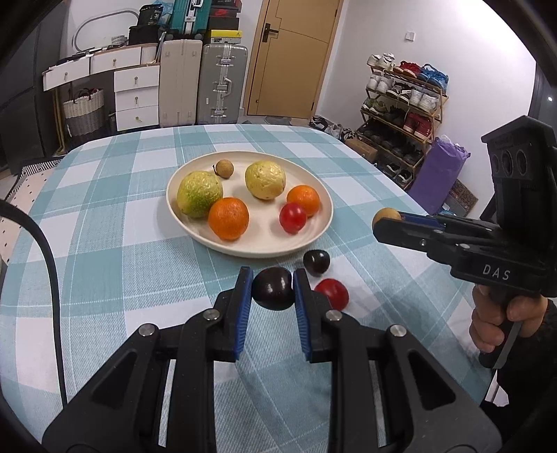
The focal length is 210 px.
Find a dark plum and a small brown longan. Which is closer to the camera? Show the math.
Dark plum: at (273, 289), depth ≈ 10.8 cm
Small brown longan: at (224, 168), depth ≈ 27.9 cm
Depths: 10.8 < 27.9
Closer to the camera: dark plum
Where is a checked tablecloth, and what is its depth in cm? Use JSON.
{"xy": [104, 244], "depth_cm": 17.3}
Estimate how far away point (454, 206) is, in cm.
110.8
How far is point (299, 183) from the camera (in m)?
0.304
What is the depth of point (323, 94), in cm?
223.5
